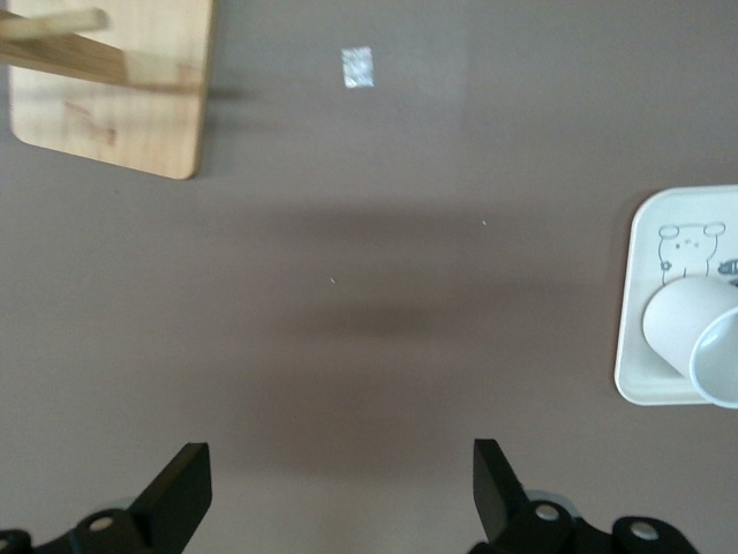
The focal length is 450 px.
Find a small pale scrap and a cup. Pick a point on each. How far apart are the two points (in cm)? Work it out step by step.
Small pale scrap: pixel (358, 58), depth: about 37.1 cm
Cup: pixel (690, 317), depth: about 36.4 cm
Gap across the image: about 34.9 cm
Depth gap = 37.1 - 36.4 = 0.7 cm
Total distance = sqrt(gap across the image^2 + depth gap^2) = sqrt(34.9^2 + 0.7^2) = 34.9 cm
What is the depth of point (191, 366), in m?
0.466
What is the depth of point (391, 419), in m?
0.478
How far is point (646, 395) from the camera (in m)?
0.454
